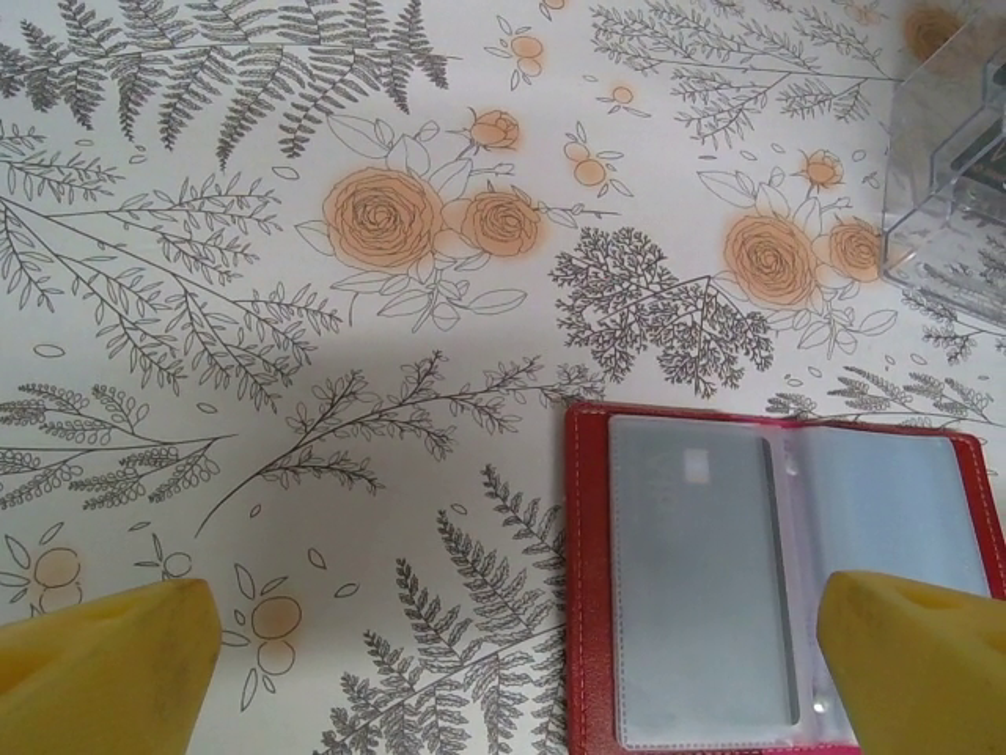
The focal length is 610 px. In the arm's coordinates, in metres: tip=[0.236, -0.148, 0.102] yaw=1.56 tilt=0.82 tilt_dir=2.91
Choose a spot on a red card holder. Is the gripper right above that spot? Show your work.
Red card holder: pixel (588, 478)
Spot straight below the gripper: (450, 601)
Gap right in the image ~ 0.042 m
Gap up in the image ~ 0.035 m
Image right, in the arm's axes = (cos(yaw), sin(yaw)) = (cos(1.56), sin(1.56)) = (0.011, 1.000)
Image up, in the arm's axes = (-sin(yaw), cos(yaw)) = (-1.000, 0.011)
Move = gap right * image right + gap up * image up = 0.042 * (0.011, 1.000) + 0.035 * (-1.000, 0.011) = (-0.035, 0.042) m
Goal = tip + move = (0.236, -0.148) + (-0.035, 0.042) = (0.201, -0.106) m
Length of the move = sqrt((-0.035)**2 + 0.042**2) = 0.055 m
Lined up (within 0.02 m)? 0.055 >= 0.02, so no
